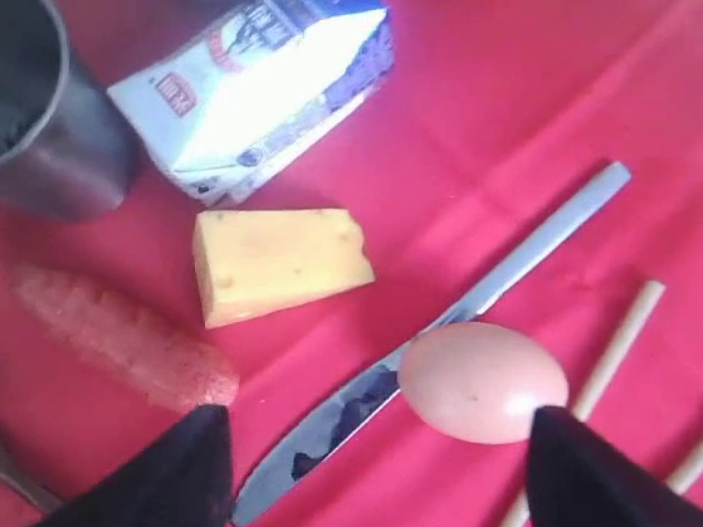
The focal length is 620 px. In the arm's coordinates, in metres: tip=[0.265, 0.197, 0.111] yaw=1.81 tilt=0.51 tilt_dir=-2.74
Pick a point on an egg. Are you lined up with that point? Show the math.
Egg: at (483, 380)
Where the gripper would land: (403, 409)
Error right in the image ~ 0.028 m
Error up in the image ~ 0.012 m
Image right, in the arm's axes = (cos(yaw), sin(yaw)) = (cos(1.81), sin(1.81)) = (-0.237, 0.972)
Image up, in the arm's axes = (-sin(yaw), cos(yaw)) = (-0.972, -0.237)
Move = error right * image right + error up * image up = 0.028 * (-0.237, 0.972) + 0.012 * (-0.972, -0.237) = (-0.018, 0.024) m
Goal = tip + move = (0.265, 0.197) + (-0.018, 0.024) = (0.247, 0.221) m
Distance to move = sqrt((-0.018)**2 + 0.024**2) = 0.030 m
Lined up (within 0.02 m)? 0.030 >= 0.02, so no
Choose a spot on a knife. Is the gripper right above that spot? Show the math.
Knife: at (483, 293)
Where the gripper would land: (403, 409)
Error right in the image ~ 0.032 m
Error up in the image ~ 0.046 m
Image right, in the arm's axes = (cos(yaw), sin(yaw)) = (cos(1.81), sin(1.81)) = (-0.237, 0.972)
Image up, in the arm's axes = (-sin(yaw), cos(yaw)) = (-0.972, -0.237)
Move = error right * image right + error up * image up = 0.032 * (-0.237, 0.972) + 0.046 * (-0.972, -0.237) = (-0.052, 0.020) m
Goal = tip + move = (0.265, 0.197) + (-0.052, 0.020) = (0.213, 0.217) m
Distance to move = sqrt((-0.052)**2 + 0.020**2) = 0.056 m
Lined up (within 0.02 m)? 0.056 >= 0.02, so no
